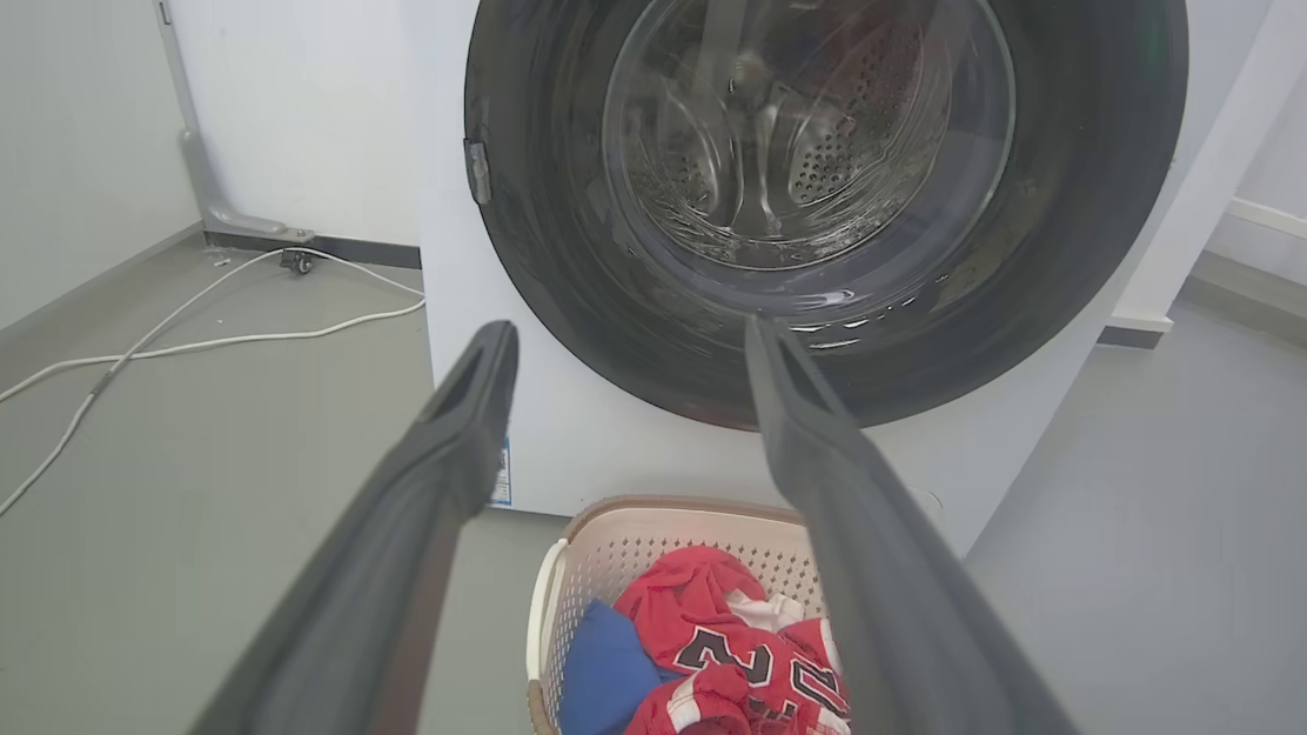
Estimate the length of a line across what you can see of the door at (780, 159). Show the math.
True size ≈ 49.4 cm
Edge pixels: (466, 159), (1171, 159)
Size in pixels = 1171 - 466 = 705 px
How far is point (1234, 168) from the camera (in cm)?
100.5
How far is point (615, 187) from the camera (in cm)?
48.6
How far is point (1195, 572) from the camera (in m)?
0.72
